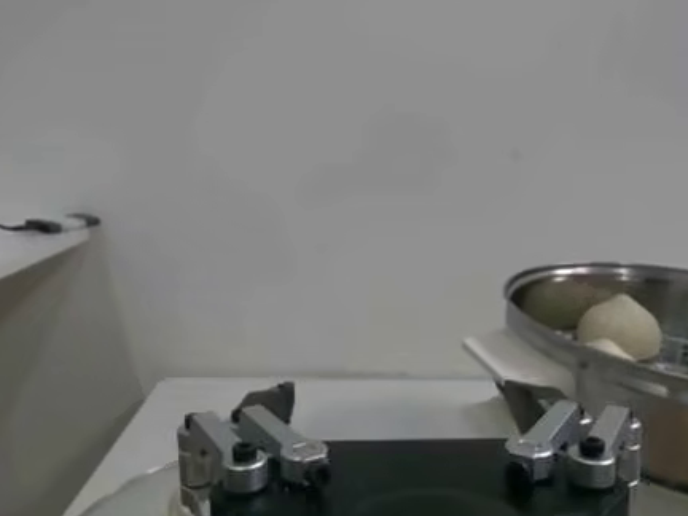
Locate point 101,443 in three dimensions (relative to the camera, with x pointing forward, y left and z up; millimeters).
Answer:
(782, 356, -273)

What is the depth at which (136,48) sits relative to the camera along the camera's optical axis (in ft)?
2.131

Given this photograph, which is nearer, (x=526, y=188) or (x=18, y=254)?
(x=18, y=254)

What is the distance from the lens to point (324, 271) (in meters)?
0.717

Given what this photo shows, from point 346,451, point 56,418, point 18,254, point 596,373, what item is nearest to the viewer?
point 346,451

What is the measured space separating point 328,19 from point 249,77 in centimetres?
11.9

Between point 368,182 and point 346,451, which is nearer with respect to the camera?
point 346,451

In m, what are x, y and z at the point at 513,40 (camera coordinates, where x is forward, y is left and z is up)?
(0.639, -0.211, 0.269)

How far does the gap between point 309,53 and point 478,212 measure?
11.65 inches

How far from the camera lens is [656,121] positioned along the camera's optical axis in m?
0.662

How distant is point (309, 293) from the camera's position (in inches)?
28.56

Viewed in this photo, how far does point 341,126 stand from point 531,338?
15.72 inches

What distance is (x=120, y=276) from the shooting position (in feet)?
2.367

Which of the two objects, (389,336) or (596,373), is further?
(389,336)

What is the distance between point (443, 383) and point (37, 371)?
0.574 m

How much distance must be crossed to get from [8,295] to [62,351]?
10.2 centimetres

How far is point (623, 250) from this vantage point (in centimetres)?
70.7

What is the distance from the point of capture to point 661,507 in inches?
11.84

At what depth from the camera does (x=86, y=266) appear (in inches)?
28.30

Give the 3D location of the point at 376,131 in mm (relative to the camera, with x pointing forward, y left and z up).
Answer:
(670, -43, 161)

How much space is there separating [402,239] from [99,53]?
439 mm

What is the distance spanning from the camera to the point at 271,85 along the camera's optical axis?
65.8 cm

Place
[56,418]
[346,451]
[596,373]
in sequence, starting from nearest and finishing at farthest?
1. [346,451]
2. [596,373]
3. [56,418]
